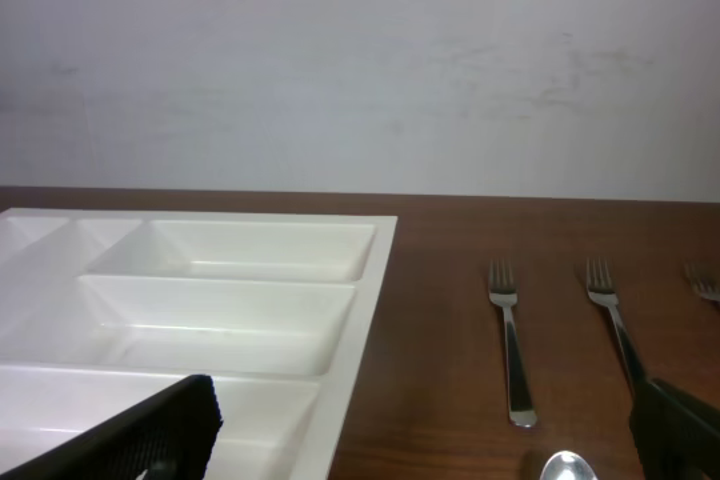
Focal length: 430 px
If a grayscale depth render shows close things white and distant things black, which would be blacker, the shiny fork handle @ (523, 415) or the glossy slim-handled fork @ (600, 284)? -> The glossy slim-handled fork
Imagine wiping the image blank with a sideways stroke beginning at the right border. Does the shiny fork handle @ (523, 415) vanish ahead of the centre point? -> Yes
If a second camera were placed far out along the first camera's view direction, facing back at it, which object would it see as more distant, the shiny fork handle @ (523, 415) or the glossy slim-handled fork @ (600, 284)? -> The shiny fork handle
